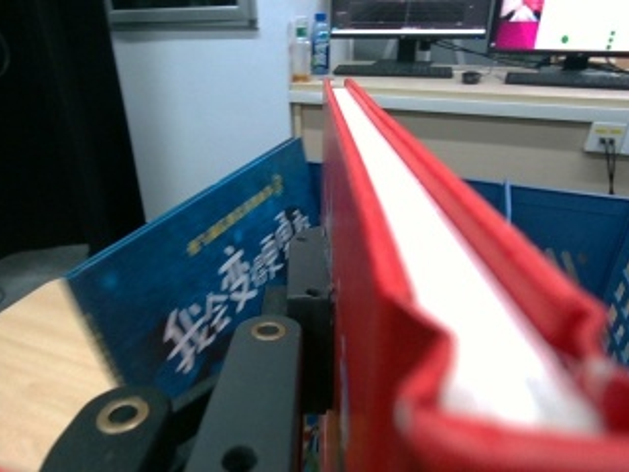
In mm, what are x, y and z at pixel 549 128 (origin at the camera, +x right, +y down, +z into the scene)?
(706, -322, 1282)

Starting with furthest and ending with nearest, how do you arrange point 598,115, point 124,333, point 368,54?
point 368,54 > point 598,115 > point 124,333

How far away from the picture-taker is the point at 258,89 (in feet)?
5.00

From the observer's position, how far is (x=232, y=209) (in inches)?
10.21

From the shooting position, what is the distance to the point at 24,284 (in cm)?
171.4

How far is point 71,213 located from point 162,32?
2.582ft

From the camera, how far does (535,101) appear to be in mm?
1266

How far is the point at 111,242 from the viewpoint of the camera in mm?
1704

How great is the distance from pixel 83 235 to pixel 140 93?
625 mm

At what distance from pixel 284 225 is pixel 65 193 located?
64.56 inches

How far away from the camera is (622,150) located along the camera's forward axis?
4.041 ft

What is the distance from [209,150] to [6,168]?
2.375ft

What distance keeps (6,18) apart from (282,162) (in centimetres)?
151.4

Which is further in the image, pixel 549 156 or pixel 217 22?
pixel 217 22

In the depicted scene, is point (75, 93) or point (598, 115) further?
point (75, 93)

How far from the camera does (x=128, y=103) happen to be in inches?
68.53

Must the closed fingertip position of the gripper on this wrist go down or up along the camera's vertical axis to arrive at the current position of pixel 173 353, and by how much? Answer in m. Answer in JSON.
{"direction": "down", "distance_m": 0.053}

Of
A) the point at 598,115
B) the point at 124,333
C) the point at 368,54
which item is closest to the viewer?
the point at 124,333

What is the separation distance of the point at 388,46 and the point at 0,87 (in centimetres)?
152.2

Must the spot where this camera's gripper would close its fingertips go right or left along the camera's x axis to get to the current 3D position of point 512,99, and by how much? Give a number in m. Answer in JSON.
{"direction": "right", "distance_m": 0.589}

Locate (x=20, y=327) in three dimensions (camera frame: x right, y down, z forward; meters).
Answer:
(-0.408, 0.127, 0.584)

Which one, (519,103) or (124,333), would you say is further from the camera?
(519,103)

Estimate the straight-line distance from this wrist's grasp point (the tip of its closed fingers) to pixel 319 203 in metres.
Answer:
0.26

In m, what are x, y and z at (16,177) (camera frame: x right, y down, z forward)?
(-1.099, -0.214, 1.555)

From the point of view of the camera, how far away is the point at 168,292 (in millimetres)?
212

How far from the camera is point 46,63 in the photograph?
1.35 metres

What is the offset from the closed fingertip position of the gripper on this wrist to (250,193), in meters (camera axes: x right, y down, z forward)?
(-0.049, -0.034, 0.164)
